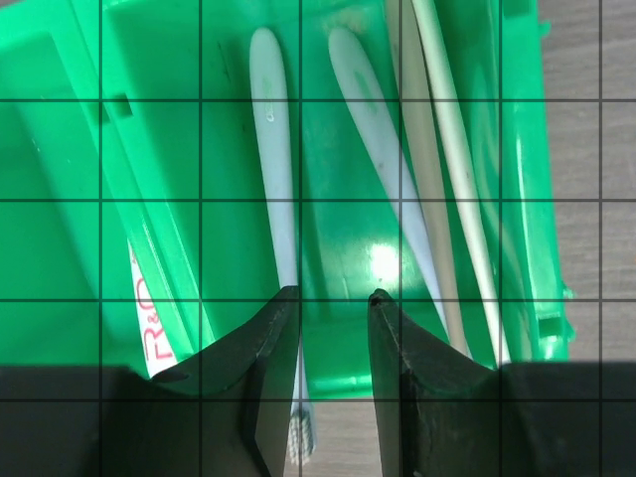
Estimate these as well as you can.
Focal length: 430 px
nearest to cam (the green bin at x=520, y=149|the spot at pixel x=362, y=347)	green bin at x=520, y=149
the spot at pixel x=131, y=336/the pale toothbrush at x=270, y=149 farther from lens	spot at pixel x=131, y=336
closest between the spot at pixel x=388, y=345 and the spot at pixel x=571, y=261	spot at pixel x=388, y=345
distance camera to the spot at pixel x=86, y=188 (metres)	0.234
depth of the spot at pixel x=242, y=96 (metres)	0.201
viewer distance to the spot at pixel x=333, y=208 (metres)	0.208
